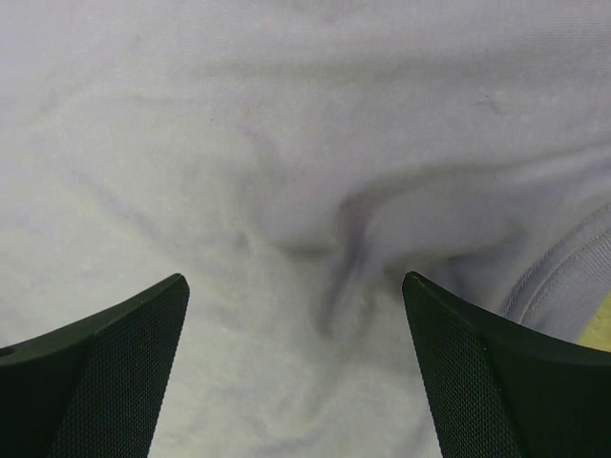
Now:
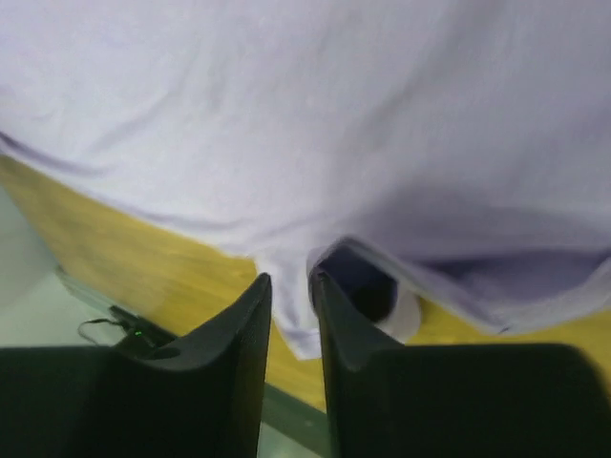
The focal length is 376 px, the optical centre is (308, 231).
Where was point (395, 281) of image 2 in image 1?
moved
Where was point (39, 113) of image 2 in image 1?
out of view
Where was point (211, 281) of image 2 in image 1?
out of view
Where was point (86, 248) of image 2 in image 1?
out of view
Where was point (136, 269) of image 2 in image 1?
out of view
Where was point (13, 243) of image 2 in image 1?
out of view
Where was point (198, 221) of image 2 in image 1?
out of view
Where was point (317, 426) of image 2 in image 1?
out of view
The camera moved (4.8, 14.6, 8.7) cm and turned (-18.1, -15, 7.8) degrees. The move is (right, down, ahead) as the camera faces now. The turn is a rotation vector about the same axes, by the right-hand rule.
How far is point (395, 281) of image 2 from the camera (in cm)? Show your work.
In image 1: it moved, so can't triangulate
Depth by eye ≈ 19.9 cm
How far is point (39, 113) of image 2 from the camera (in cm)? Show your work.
In image 1: out of view, so can't triangulate
Depth by eye ≈ 36.2 cm
